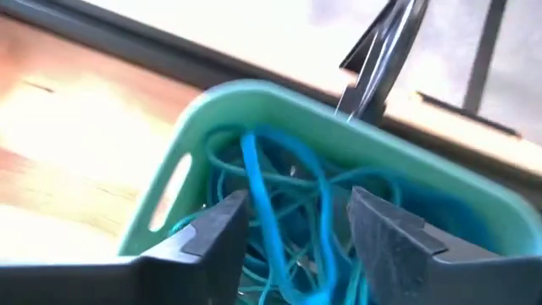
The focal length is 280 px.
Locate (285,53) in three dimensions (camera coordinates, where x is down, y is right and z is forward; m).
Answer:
(-0.059, 0.006, 0.162)

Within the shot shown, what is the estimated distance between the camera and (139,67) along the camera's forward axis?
0.535 ft

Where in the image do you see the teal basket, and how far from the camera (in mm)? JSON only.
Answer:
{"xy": [253, 107], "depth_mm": 118}

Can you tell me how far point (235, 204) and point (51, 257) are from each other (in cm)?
13.2

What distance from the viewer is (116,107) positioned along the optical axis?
0.159 m

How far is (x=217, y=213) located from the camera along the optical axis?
7.9cm

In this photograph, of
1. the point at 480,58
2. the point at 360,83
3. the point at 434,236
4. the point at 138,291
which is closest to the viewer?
the point at 138,291

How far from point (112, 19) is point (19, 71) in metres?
0.065

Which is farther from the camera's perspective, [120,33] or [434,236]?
[120,33]

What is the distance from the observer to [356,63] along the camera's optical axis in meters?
0.170

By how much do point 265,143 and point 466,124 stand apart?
0.129 meters

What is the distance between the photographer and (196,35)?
15.2 cm

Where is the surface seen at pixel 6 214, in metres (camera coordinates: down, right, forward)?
(0.033, -0.146, 0.147)

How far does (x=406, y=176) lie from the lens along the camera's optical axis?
0.126 meters

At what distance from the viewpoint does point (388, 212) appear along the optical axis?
0.267 ft

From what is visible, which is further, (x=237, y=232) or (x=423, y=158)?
(x=423, y=158)

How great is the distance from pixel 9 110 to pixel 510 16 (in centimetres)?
166.5

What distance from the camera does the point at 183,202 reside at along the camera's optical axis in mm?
130
